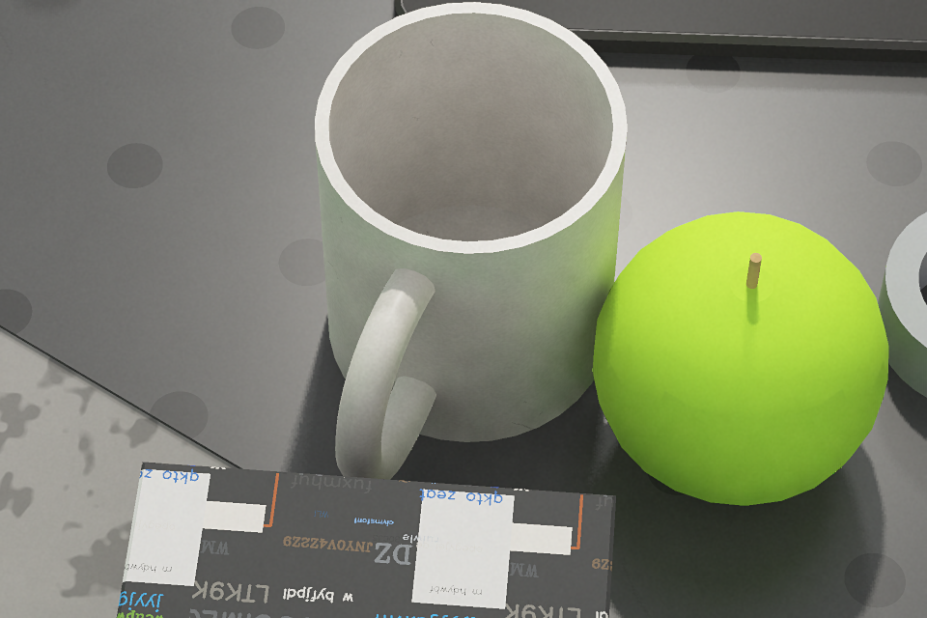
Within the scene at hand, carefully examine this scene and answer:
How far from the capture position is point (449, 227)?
68.3cm

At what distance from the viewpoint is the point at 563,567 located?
56.5 cm

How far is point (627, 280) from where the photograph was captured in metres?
0.62

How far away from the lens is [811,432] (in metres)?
0.61

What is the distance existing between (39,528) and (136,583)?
87mm

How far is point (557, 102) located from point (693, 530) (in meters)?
0.10

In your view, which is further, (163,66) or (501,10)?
(163,66)

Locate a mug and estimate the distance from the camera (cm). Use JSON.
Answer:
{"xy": [464, 169], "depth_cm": 67.4}

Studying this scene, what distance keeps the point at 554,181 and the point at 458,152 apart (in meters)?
0.02

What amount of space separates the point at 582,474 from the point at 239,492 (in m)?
0.11

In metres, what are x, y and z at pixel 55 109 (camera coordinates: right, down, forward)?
(-0.102, -0.050, 0.707)

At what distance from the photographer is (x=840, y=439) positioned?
612mm

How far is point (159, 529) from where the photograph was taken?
0.57 m

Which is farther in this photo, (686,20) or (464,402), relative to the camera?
(686,20)

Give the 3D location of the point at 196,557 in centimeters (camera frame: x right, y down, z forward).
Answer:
(-5.3, 5.0, 56.6)

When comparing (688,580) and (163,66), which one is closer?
(688,580)

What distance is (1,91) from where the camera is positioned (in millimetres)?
710

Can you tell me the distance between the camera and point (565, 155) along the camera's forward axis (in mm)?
653
